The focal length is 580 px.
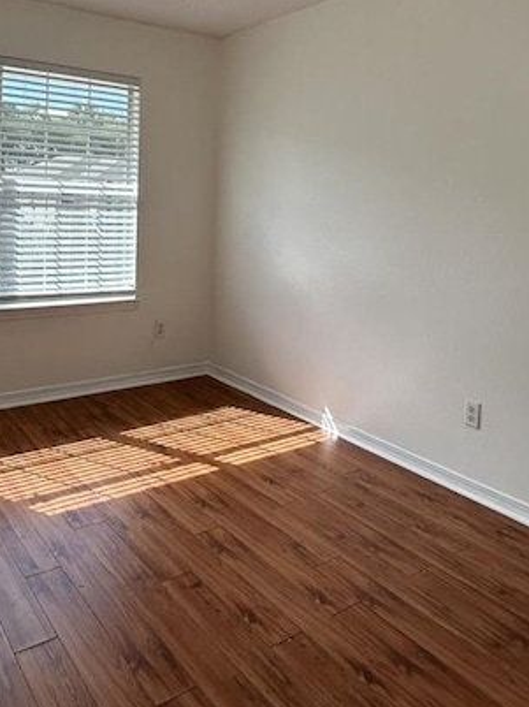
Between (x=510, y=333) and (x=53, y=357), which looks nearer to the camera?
(x=510, y=333)

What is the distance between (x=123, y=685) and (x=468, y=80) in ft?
8.98

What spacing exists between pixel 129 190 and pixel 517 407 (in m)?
2.77

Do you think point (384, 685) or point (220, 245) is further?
point (220, 245)

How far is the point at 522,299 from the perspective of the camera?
2.68 metres

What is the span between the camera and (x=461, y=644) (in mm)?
2111

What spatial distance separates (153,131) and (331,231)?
154 centimetres

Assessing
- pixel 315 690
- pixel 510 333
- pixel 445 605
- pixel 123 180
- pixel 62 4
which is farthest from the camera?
pixel 123 180

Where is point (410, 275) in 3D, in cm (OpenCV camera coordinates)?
(76, -45, 311)

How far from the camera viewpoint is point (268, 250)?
3959 mm

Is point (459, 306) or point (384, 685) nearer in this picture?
point (384, 685)

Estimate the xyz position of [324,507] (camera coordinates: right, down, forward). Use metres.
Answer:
(0.25, 0.64, 2.85)

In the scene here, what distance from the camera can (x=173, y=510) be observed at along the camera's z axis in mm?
2733

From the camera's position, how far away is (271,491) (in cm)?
295

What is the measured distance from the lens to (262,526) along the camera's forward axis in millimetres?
2663

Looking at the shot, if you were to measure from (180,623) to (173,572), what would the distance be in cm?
26

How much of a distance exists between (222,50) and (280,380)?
2494mm

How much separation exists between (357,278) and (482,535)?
4.57ft

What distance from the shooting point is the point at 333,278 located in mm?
3544

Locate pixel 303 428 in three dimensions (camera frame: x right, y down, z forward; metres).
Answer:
(0.22, 0.40, 3.75)

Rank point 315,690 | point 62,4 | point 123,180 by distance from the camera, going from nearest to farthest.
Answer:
point 315,690, point 62,4, point 123,180

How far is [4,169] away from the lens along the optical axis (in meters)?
3.41

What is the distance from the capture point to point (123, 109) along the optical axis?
3.76 meters
